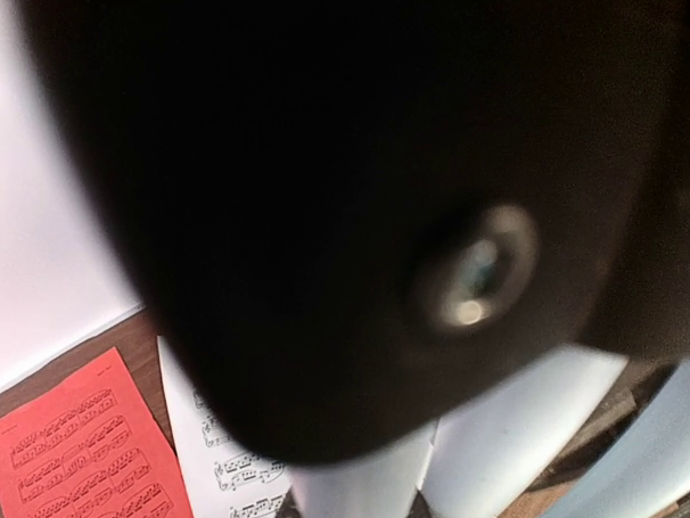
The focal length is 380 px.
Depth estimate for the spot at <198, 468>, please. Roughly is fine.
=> Its depth is about 11 in.
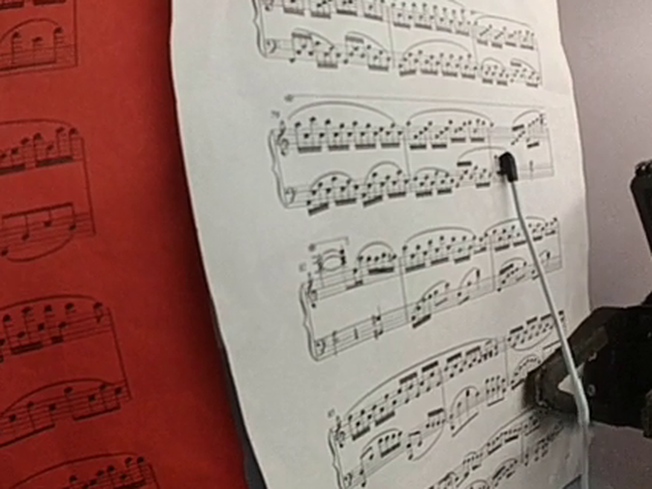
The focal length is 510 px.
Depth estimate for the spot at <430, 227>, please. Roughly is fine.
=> Its depth is about 7 in.
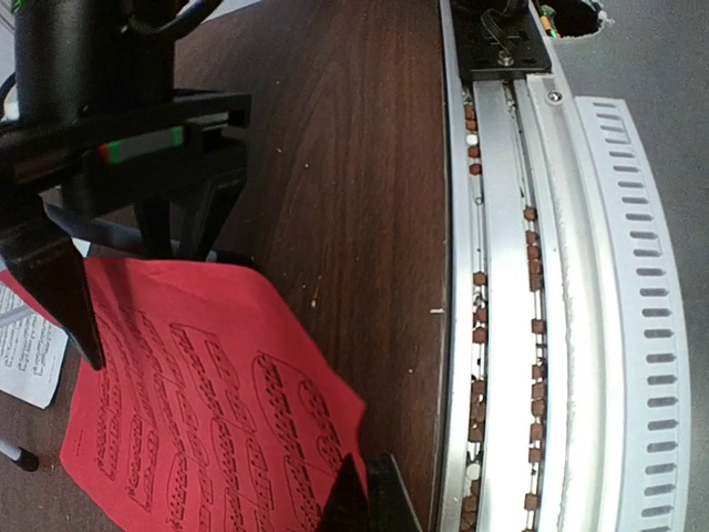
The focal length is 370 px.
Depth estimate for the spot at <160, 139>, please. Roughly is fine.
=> Its depth is about 4 in.
